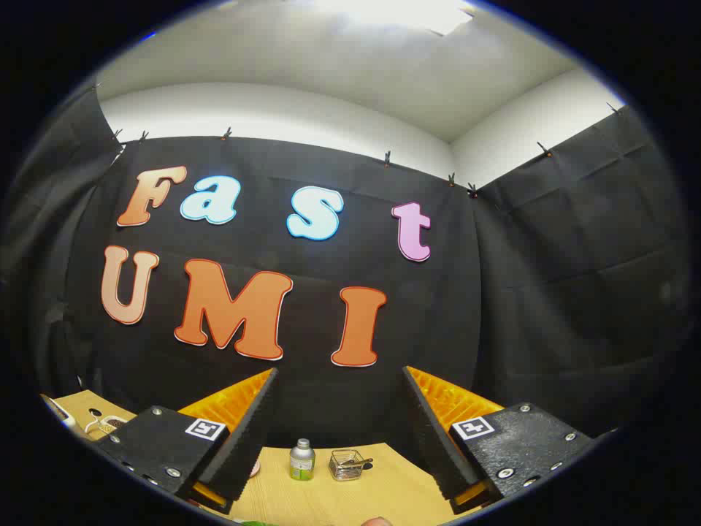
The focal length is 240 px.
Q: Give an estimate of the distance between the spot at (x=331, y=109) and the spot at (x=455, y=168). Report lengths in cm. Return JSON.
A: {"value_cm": 144.8}
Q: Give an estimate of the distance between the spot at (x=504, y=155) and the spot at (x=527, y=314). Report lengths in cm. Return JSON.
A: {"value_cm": 167.7}
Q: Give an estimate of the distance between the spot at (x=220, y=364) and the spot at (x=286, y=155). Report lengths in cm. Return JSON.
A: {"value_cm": 106.8}
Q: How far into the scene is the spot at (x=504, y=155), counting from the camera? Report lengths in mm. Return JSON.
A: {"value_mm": 1578}
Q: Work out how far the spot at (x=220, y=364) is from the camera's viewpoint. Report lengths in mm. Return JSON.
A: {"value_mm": 606}
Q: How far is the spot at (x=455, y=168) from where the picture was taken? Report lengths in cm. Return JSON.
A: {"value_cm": 220.8}
